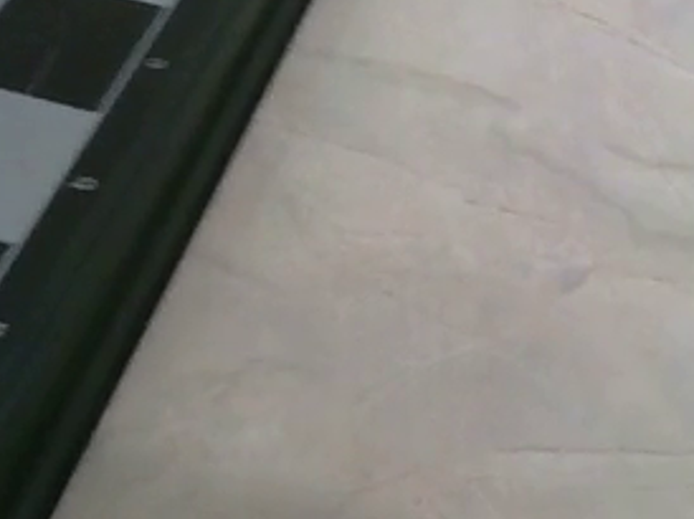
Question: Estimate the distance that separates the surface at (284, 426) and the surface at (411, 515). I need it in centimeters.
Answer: Straight line: 3.4 cm.

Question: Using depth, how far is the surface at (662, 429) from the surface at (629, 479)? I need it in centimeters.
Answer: Just about 1.6 cm.

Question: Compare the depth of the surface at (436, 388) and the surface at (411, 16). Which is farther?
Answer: Looks like the surface at (411, 16).

